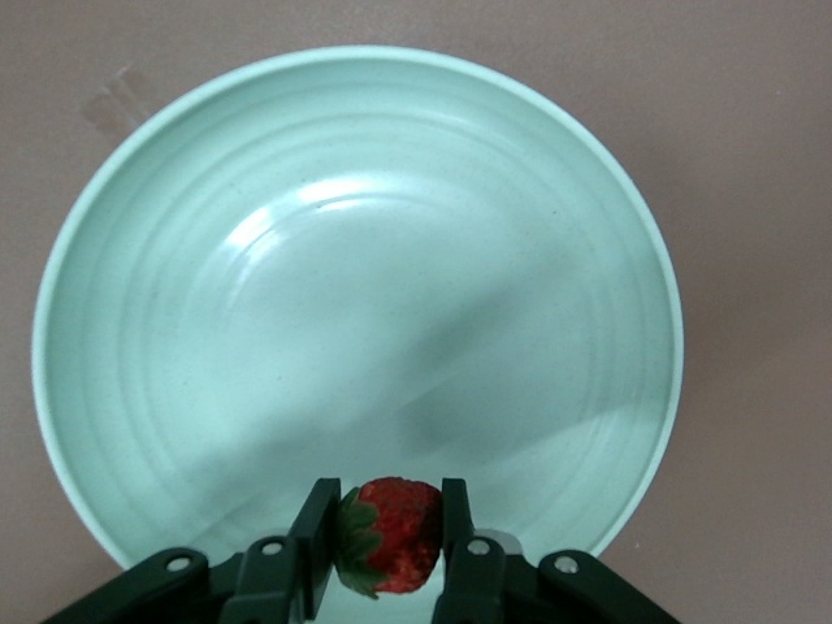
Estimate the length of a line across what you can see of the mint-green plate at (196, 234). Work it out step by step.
Real size: about 18.7 cm
Edges: (36, 309), (679, 301)
Size in the image = sqrt((679 - 36)^2 + (309 - 301)^2) = 643 px
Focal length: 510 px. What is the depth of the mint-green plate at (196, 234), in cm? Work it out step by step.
Depth = focal length * real size / size in the image = 510 * 18.7 / 643 = 14.8 cm
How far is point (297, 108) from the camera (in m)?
0.143
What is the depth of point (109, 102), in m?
0.152
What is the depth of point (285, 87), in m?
0.138
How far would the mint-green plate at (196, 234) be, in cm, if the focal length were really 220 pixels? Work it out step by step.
Depth = focal length * real size / size in the image = 220 * 18.7 / 643 = 6.4 cm
